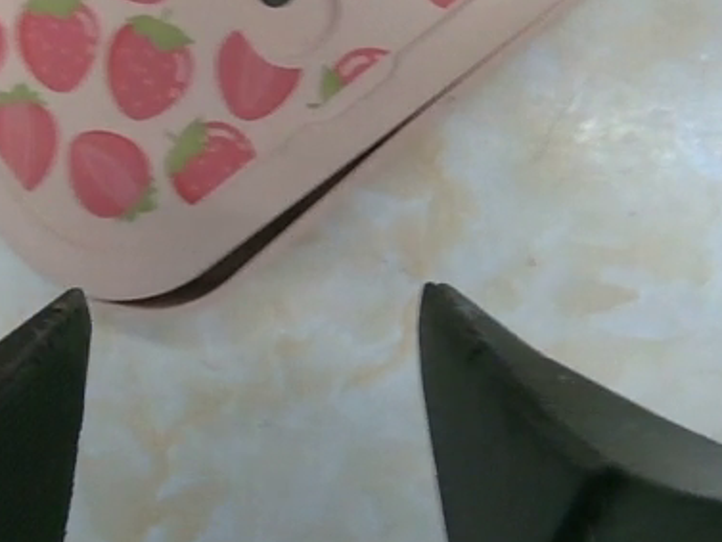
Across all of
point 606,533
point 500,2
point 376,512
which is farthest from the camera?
point 376,512

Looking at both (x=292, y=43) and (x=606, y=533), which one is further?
(x=292, y=43)

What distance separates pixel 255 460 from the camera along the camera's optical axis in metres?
0.260

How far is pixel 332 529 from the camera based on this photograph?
26.0cm

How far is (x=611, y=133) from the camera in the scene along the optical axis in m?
0.227

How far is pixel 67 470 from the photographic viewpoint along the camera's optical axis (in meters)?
0.128

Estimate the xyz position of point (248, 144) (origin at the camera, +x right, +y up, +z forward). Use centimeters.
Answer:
(-2.7, 3.0, 19.1)

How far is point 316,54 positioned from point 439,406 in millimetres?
87

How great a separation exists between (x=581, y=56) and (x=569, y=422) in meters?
0.156

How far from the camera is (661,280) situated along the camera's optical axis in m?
0.233

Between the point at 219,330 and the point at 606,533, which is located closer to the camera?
the point at 606,533

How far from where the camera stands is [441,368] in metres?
0.140

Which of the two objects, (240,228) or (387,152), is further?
(387,152)

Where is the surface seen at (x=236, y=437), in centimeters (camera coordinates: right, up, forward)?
(-3.9, -5.1, 26.0)

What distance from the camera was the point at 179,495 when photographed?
0.266 meters

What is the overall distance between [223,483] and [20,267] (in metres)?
0.095

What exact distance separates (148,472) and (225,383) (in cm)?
4.1

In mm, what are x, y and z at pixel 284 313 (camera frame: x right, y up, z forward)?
(-24, -12, 250)

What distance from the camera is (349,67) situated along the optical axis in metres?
0.184

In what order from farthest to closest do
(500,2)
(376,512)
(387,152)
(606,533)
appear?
(376,512) > (387,152) > (500,2) > (606,533)

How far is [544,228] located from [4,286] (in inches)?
6.70

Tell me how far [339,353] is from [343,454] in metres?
0.031

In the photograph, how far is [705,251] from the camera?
0.230 metres
